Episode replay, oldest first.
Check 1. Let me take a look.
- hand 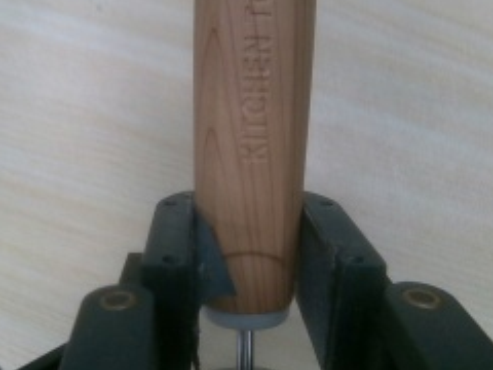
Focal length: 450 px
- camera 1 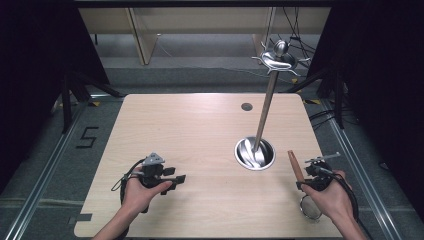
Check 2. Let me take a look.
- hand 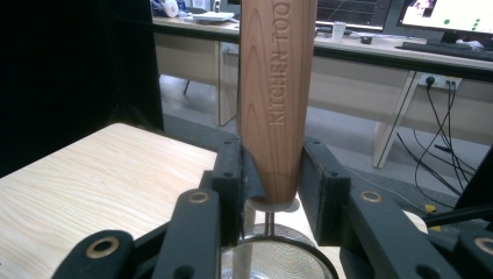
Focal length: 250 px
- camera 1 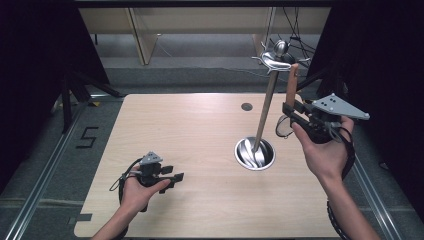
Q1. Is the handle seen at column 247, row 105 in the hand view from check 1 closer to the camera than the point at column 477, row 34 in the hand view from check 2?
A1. Yes

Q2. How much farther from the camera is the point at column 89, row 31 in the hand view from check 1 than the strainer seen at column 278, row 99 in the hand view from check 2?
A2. 3.0 in

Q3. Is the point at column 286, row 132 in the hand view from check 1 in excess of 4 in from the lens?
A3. No

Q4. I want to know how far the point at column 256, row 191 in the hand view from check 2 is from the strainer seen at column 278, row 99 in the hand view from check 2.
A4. 1.3 in

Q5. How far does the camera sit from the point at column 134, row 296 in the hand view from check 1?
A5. 2.7 in

